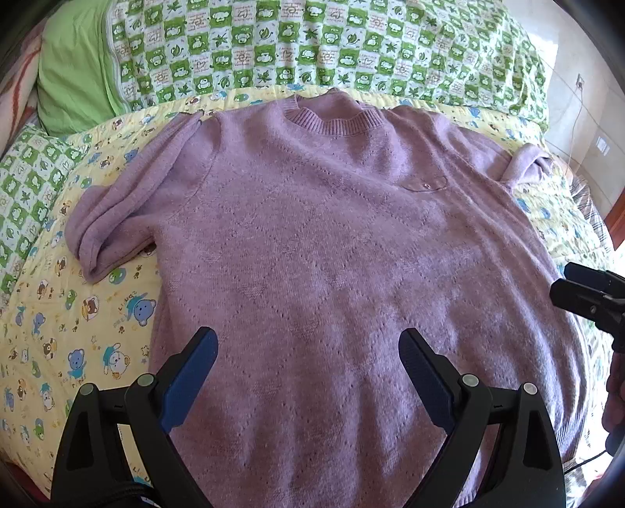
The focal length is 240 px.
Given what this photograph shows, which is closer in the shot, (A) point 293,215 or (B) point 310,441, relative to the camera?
(B) point 310,441

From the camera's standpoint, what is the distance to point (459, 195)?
275 millimetres

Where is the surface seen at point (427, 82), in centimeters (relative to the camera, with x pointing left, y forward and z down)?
(-27.9, 38.8, -41.6)

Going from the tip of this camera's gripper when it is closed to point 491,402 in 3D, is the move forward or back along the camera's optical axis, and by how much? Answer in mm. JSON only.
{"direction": "back", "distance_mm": 80}

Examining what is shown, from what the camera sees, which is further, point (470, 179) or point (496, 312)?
point (470, 179)

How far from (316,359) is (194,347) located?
98 mm

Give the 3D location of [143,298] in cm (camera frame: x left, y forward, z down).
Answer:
(15.7, 18.7, 3.5)

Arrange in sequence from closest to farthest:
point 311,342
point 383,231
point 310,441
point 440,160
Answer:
point 310,441
point 311,342
point 383,231
point 440,160

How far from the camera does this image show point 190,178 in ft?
0.851

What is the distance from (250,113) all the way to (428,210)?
291mm

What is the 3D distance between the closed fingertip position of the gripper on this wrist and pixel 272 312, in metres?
0.059

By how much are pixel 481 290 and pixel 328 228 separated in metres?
0.175

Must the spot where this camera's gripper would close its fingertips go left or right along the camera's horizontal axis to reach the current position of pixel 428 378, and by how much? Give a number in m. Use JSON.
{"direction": "right", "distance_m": 0.047}

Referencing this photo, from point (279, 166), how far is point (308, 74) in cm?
29.0

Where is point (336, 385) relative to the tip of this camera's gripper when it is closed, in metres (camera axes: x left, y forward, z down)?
(-0.020, 0.022, 0.052)

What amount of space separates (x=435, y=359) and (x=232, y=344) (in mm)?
138

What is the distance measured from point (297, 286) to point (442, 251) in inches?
6.09

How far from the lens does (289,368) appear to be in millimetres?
159

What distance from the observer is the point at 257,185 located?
0.252 meters

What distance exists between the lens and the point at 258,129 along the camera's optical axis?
0.291m

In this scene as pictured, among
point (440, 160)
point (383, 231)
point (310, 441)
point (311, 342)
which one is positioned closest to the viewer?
point (310, 441)

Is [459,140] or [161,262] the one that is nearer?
[161,262]

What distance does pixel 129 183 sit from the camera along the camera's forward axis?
226mm

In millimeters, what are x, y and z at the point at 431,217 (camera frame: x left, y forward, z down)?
(-142, 248, -51)

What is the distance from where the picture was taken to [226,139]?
0.283 meters

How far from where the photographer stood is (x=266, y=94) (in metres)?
0.359

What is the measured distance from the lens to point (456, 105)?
0.421 metres
